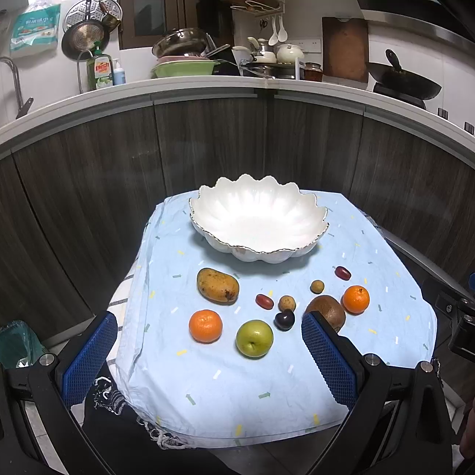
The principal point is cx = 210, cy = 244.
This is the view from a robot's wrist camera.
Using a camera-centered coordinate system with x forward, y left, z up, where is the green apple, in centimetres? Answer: (24.8, -5.5, -10.3)
